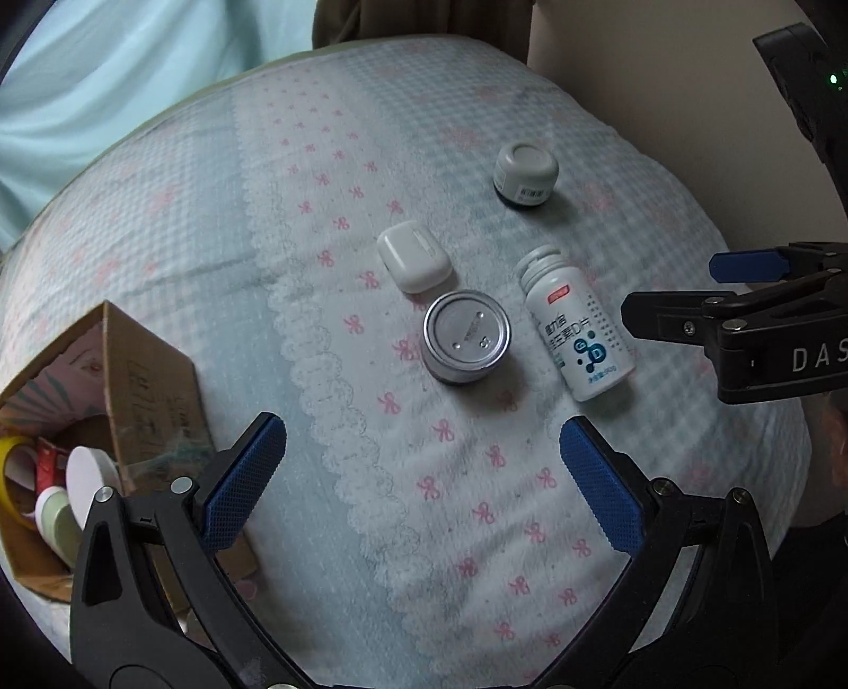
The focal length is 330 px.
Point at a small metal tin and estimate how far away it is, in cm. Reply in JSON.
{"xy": [466, 333], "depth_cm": 19.0}
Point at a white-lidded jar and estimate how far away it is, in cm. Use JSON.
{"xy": [584, 341], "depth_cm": 18.6}
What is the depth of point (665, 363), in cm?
21.6
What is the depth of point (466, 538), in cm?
17.0
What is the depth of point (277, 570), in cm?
15.3
